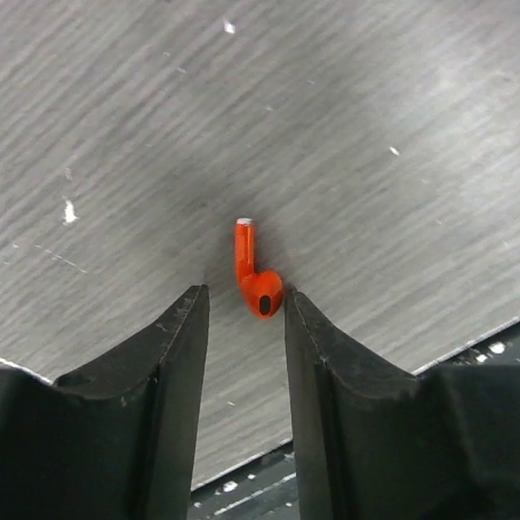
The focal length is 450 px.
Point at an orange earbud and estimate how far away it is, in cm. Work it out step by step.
Position in the image: (262, 290)
Endpoints: (235, 233), (275, 313)
Size in pixels = sqrt((275 - 235)^2 + (313 - 233)^2) = 89 px
True size: about 2.9 cm
Distance = focal length * true size / size in pixels = 450 * 2.9 / 89 = 14.7 cm
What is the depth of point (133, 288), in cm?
15.7
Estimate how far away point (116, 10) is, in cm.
13.2
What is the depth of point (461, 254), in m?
0.142
